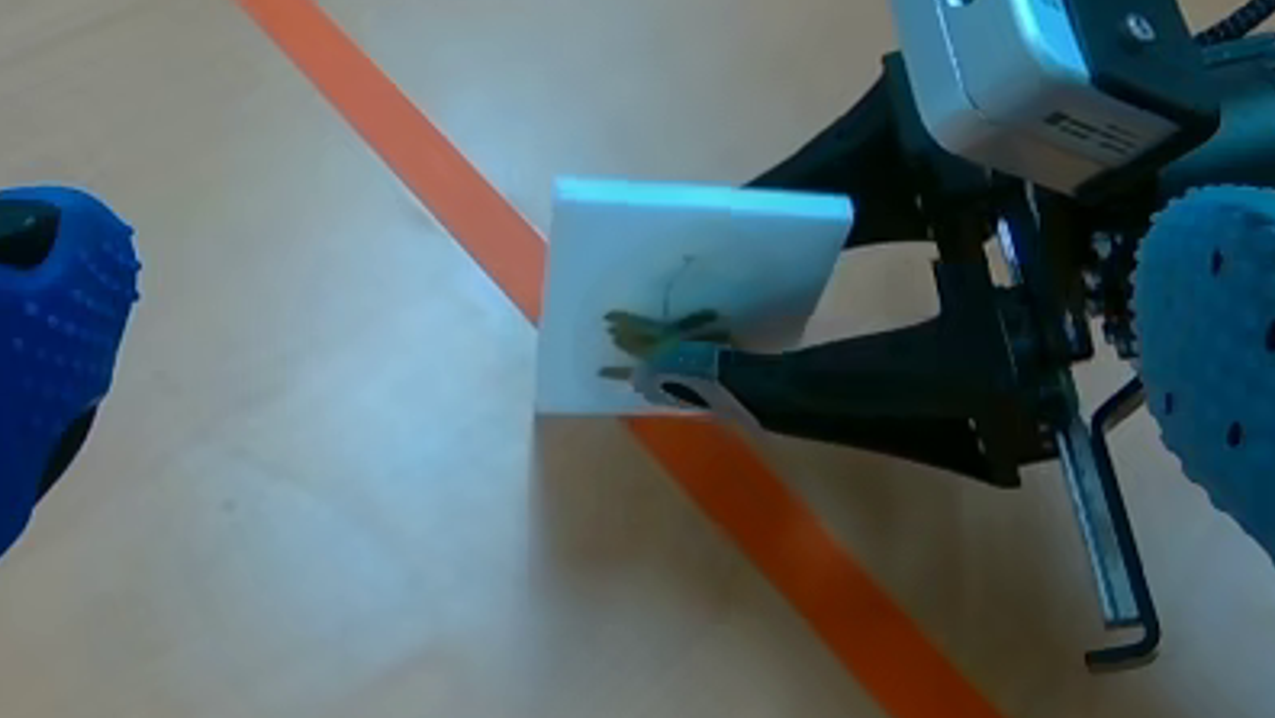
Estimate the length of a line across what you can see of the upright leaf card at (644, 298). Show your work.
Real span ≈ 5.9 cm
Edge pixels: (545, 295), (815, 305)
Span in the image = √((815 - 545)² + (305 - 295)²) = 270 px
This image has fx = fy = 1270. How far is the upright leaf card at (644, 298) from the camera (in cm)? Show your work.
Distance = focal length · real span / span in the image = 1270 · 5.9 / 270 = 27.8 cm
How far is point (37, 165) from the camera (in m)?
0.362
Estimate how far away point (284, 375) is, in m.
0.327
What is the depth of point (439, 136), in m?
0.378
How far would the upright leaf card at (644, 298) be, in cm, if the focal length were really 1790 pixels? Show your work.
Distance = focal length · real span / span in the image = 1790 · 5.9 / 270 = 39.1 cm
